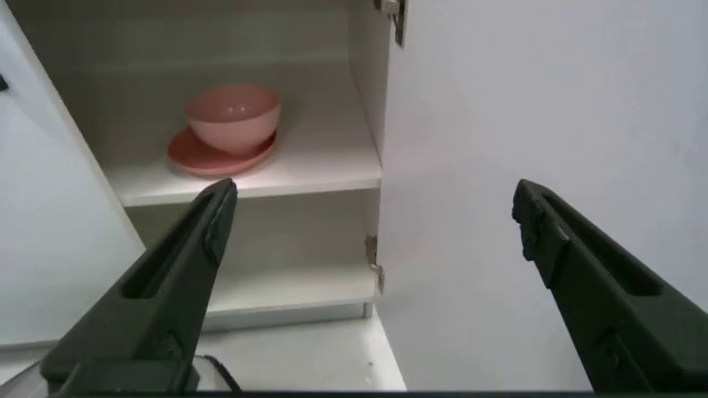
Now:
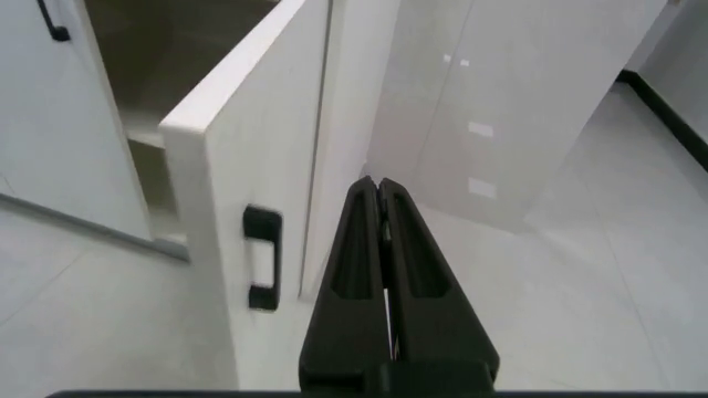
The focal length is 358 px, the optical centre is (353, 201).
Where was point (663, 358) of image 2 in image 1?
out of view
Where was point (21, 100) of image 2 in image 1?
out of view
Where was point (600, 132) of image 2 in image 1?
hidden
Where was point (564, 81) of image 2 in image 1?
out of view
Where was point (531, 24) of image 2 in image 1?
out of view
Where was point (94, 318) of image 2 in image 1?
out of view
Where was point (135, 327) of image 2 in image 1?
out of view
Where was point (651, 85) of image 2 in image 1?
out of view
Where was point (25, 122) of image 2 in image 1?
out of view
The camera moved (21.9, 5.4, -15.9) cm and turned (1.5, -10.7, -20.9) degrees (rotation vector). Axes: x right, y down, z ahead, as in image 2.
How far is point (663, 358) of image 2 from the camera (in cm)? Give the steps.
In image 1: out of view, so can't triangulate
Estimated depth ≈ 90.1 cm
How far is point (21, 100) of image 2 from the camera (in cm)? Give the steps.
In image 1: out of view, so can't triangulate
Estimated depth ≈ 69.4 cm
